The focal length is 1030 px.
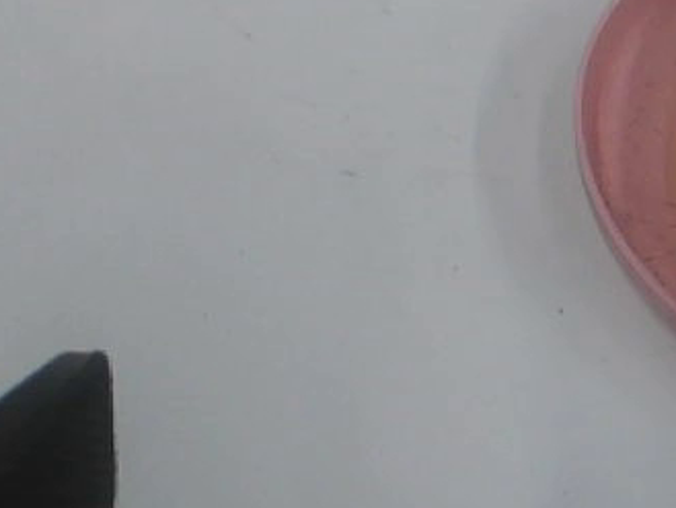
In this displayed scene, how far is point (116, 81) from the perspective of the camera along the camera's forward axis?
0.433m

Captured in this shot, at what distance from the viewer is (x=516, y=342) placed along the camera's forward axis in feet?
1.201

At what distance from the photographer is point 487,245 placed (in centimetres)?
38.3

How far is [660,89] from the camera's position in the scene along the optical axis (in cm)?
39.9

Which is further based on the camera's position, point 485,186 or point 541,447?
point 485,186

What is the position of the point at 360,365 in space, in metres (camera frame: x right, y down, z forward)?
(0.008, 0.039, 0.368)

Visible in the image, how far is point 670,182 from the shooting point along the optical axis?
38.1cm

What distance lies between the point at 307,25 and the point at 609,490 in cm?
22.4

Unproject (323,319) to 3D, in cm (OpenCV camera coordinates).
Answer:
(-0.5, 2.4, 37.7)

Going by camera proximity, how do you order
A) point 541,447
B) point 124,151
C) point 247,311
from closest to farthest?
point 541,447
point 247,311
point 124,151

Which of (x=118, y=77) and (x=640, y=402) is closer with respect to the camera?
(x=640, y=402)

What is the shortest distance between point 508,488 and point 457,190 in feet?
0.372

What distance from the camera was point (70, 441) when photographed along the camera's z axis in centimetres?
10.9

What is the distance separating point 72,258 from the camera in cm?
39.9

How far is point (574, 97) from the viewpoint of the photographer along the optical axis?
37.0 cm

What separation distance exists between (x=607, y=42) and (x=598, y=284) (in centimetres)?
9.6

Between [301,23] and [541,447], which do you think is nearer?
[541,447]

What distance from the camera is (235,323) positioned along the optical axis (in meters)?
0.381

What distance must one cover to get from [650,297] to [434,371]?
8.3cm

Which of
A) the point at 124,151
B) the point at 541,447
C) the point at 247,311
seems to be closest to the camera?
the point at 541,447

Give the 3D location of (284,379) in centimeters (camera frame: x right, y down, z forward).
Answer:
(-1.8, 4.4, 36.9)

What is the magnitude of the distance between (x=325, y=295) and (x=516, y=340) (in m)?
0.072
